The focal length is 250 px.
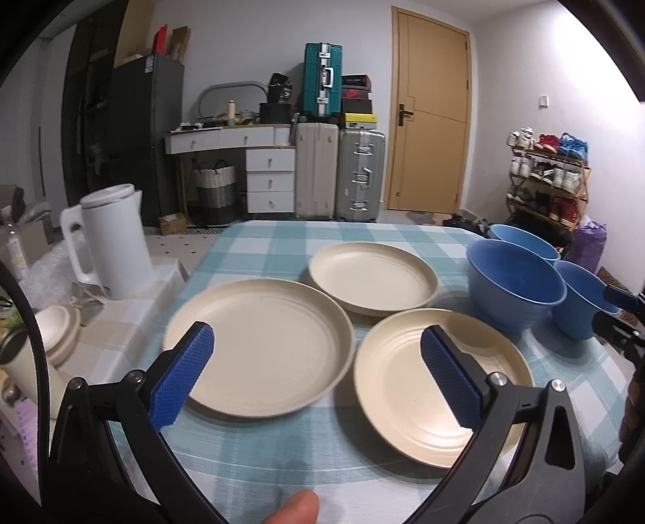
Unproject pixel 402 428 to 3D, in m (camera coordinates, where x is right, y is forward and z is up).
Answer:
(0.074, 0.161, -0.150)

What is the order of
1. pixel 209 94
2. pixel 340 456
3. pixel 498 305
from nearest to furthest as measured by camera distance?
pixel 340 456 < pixel 498 305 < pixel 209 94

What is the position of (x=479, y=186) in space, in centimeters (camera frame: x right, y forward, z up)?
(212.2, 259.4, 84.7)

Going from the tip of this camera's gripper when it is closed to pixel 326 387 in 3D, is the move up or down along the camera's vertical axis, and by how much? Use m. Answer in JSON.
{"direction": "down", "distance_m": 0.085}

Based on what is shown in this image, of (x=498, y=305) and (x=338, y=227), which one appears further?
(x=338, y=227)

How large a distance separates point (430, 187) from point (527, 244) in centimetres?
271.2

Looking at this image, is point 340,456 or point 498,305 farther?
point 498,305

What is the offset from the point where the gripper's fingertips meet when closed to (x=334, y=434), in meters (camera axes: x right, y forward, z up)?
(0.017, 0.040, -0.122)

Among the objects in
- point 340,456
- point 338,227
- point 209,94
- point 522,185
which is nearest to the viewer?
point 340,456

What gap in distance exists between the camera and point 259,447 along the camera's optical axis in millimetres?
153

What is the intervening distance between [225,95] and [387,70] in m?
1.770

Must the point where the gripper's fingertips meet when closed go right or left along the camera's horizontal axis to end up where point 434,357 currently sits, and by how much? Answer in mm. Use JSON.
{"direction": "right", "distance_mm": 50}

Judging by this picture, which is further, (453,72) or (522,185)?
(453,72)

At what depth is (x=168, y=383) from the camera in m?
0.063

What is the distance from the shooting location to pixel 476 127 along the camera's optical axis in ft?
8.038

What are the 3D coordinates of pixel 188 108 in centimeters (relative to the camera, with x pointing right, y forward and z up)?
(-138.8, 211.1, 157.7)

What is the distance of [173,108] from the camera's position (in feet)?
6.281

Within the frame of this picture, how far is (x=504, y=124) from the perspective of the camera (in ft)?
6.217

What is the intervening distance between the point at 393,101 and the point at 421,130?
1.615 ft

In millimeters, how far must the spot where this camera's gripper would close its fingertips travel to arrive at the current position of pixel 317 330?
162

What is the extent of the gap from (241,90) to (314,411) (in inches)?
104.54

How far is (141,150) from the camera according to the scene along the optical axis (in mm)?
1723

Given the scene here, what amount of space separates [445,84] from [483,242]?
3058 millimetres

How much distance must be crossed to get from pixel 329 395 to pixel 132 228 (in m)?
0.511

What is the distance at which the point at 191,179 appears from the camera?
2.318 metres

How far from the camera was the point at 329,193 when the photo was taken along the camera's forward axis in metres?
2.039

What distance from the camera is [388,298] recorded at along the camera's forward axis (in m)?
0.345
